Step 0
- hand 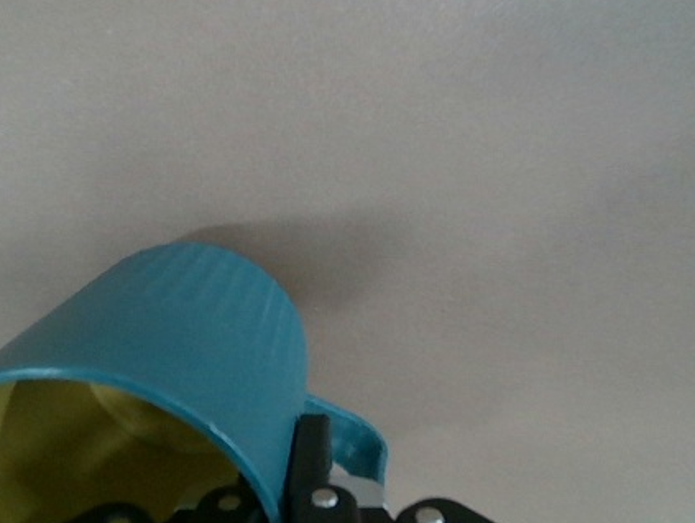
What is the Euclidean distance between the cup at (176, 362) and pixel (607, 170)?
15.5 cm.
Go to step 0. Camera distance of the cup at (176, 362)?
12.3 cm.
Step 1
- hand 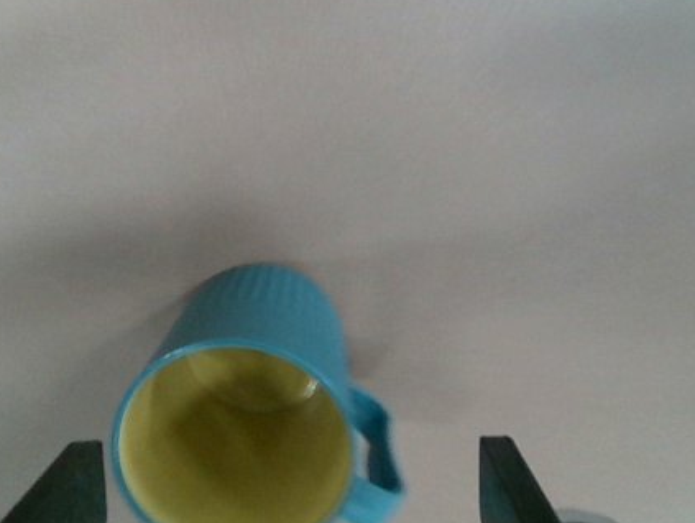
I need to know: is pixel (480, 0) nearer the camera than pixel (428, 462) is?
Yes.
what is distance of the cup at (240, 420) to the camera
28.0 cm.
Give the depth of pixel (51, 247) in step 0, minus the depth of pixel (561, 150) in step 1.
-6.9 cm.
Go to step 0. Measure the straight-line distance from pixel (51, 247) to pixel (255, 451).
12.9 cm.
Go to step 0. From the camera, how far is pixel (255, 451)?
12.0 cm.
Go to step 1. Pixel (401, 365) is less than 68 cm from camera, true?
Yes.
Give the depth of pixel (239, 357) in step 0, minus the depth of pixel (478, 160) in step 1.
-14.0 cm.
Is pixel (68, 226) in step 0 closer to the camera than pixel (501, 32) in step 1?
Yes.
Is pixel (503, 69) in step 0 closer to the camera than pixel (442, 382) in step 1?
Yes.
